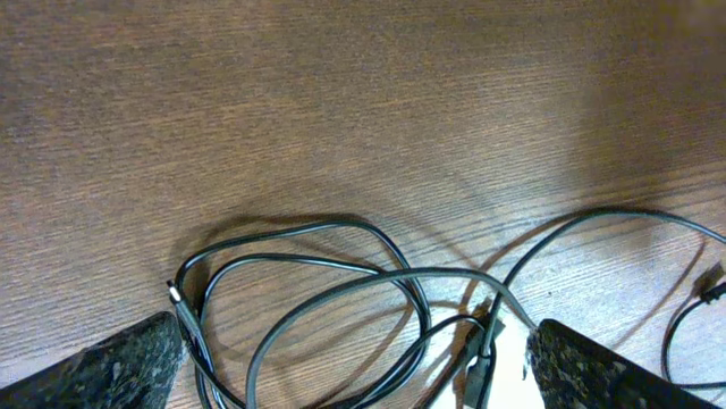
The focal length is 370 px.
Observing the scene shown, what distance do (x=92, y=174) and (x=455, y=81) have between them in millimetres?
167

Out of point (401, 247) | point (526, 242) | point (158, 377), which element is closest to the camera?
point (158, 377)

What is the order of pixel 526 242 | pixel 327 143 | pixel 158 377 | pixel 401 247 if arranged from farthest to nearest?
pixel 526 242 → pixel 401 247 → pixel 327 143 → pixel 158 377

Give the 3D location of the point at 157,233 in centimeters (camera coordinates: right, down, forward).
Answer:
(-8.8, 1.2, 15.6)

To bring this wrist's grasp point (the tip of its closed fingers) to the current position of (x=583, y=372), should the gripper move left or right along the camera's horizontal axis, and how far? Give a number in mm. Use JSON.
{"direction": "right", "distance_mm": 47}

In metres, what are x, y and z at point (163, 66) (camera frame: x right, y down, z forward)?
(-0.080, -0.055, 0.146)

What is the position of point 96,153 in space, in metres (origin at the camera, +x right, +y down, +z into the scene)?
(-0.106, -0.020, 0.144)

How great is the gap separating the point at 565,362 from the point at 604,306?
8.09 inches

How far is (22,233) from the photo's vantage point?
142 millimetres

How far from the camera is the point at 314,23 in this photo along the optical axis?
160mm

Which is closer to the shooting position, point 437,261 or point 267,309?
point 267,309

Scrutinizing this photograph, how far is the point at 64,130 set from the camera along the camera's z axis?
14.0cm

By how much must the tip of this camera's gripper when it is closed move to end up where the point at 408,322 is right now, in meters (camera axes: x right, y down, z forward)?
(0.026, 0.030, 0.107)

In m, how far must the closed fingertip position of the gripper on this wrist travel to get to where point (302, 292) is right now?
0.091

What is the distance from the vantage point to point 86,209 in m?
0.147

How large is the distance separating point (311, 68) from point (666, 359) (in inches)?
13.10

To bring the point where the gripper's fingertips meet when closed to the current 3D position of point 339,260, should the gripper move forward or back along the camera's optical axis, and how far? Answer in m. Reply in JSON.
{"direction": "forward", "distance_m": 0.088}

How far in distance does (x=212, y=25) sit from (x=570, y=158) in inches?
7.88

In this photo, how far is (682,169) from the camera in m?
0.247

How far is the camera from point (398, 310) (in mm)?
199

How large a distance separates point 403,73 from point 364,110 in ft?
0.086

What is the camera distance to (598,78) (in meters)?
0.212

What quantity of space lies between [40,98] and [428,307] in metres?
0.195

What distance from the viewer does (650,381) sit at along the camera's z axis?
63mm

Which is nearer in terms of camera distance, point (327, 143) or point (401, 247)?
point (327, 143)

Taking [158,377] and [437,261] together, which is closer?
[158,377]

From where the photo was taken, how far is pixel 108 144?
145 millimetres
